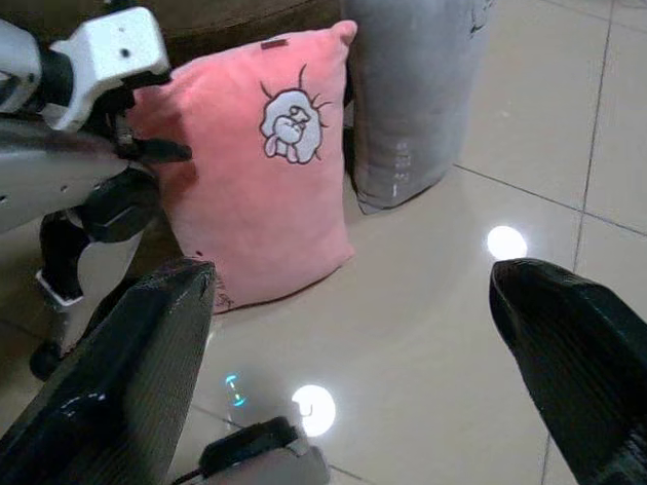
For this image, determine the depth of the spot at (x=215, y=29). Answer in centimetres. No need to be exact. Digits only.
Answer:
43
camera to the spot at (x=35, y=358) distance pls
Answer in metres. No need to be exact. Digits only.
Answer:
0.60
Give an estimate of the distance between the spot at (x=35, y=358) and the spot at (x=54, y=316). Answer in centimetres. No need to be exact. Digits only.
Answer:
13
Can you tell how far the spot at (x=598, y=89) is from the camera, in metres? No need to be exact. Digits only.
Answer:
0.89
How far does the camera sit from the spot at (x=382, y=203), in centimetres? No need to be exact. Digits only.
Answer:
73
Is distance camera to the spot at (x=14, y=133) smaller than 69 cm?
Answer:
yep
